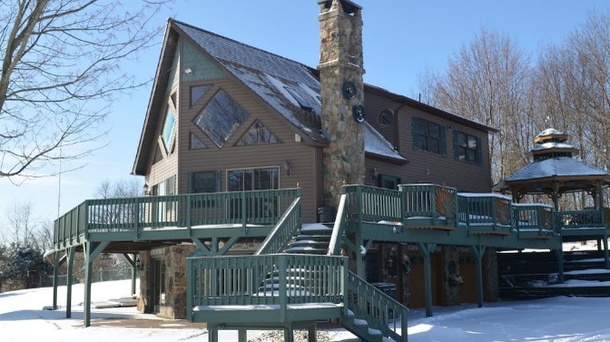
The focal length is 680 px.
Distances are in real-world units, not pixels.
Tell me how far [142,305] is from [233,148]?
786 cm

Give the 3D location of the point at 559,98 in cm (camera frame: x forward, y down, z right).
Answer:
(4663, -498, 1745)

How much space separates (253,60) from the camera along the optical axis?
2525 cm

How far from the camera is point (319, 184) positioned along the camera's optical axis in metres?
21.2

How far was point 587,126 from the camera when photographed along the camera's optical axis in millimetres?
45424

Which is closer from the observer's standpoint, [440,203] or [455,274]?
[440,203]

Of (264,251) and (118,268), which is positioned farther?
(118,268)

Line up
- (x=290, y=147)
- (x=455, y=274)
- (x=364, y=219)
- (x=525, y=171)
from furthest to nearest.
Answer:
(x=525, y=171) → (x=455, y=274) → (x=290, y=147) → (x=364, y=219)

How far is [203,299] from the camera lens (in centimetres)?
1315

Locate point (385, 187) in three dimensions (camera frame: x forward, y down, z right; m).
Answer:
(24.58, 0.59, 2.89)

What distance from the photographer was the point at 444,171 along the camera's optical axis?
2825 cm

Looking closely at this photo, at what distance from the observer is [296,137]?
21.4 metres

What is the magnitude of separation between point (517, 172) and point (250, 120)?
1503cm

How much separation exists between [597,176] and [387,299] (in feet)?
60.4

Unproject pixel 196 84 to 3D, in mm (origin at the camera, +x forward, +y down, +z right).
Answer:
(23178, -2906, -3655)

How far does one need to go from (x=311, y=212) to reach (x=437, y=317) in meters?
4.95

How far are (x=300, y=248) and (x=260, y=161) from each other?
5452 mm

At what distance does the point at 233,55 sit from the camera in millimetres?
24139

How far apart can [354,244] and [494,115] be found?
3251 cm

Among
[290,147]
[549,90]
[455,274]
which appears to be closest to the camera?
[290,147]

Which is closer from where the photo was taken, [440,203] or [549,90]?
[440,203]

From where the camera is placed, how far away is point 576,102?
147 feet

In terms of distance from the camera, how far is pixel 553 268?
2920cm
